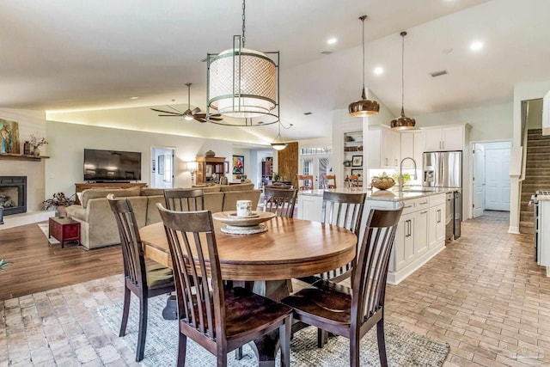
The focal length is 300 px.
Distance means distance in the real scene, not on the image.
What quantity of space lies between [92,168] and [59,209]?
88.3 inches

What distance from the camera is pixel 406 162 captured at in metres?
7.64

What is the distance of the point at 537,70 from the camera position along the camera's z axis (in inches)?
212

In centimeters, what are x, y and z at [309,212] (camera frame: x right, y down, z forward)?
(45, 38, 391)

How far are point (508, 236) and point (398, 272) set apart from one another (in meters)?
3.77

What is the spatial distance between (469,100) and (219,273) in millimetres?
7711

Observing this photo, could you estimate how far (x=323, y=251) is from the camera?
150 centimetres

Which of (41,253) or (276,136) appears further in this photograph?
(276,136)

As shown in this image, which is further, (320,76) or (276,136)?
(276,136)

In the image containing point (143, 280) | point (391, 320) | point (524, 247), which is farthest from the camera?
point (524, 247)

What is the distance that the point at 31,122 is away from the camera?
7.07m

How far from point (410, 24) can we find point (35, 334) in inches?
222

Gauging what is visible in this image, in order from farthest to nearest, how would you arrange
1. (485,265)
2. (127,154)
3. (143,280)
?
(127,154), (485,265), (143,280)

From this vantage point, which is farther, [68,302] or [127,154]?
[127,154]

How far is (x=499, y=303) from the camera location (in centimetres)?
275

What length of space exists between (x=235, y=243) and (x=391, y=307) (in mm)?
1786

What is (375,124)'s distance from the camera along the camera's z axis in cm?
687

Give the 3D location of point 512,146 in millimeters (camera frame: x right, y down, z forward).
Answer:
(4747, -738, 5980)

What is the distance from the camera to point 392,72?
6254 mm

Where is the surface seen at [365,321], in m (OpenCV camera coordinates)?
(0.45, 0.69, 1.50)

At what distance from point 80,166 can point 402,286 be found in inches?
333

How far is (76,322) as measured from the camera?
7.73 ft

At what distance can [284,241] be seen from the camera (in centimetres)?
171
